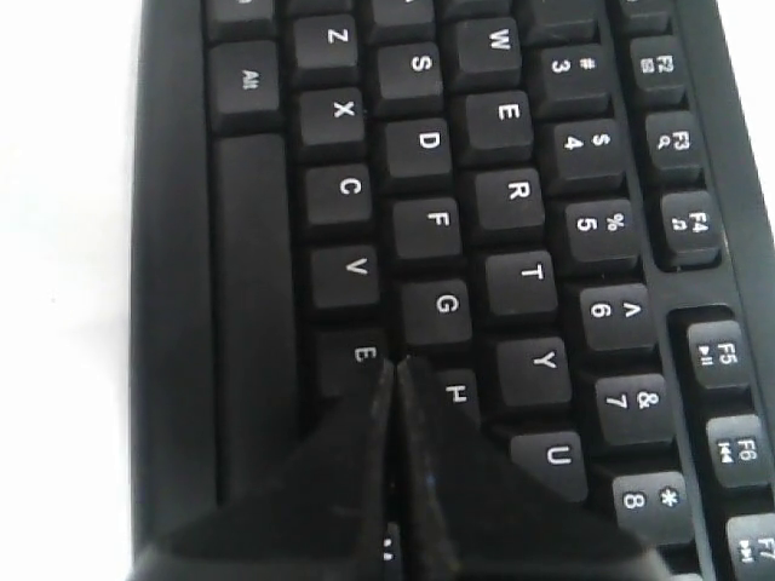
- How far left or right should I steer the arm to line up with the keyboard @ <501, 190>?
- Something like 2.5 cm right.
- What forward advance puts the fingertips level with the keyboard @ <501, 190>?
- Approximately 3.1 cm.
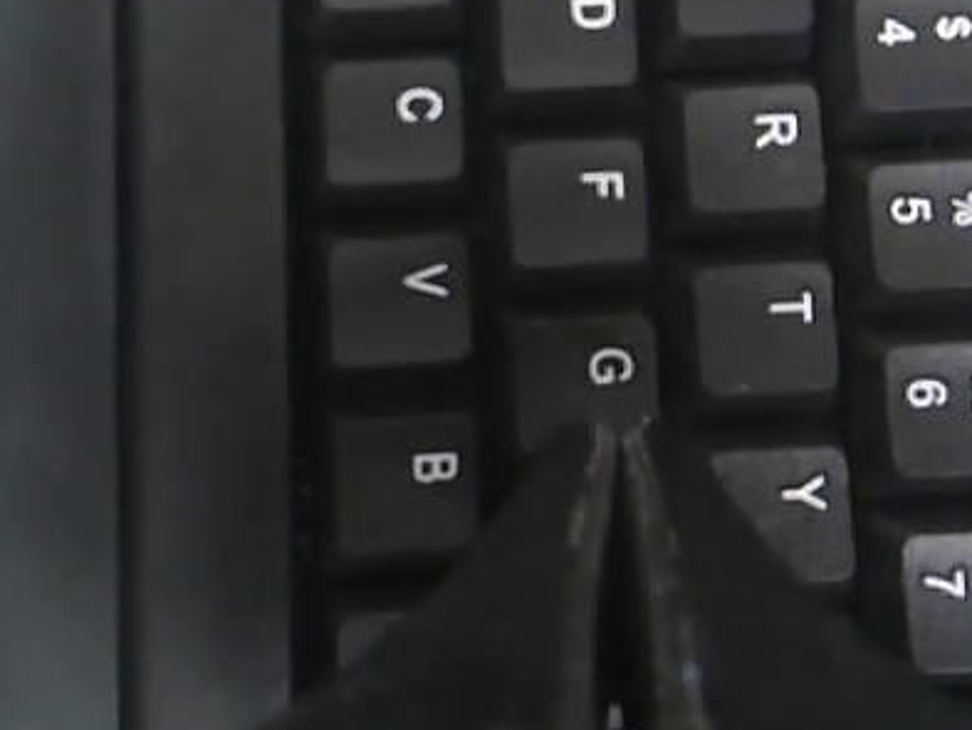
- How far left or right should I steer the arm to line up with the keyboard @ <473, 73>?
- Something like 1.5 cm left.
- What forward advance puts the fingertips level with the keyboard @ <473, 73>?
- Approximately 3.0 cm.
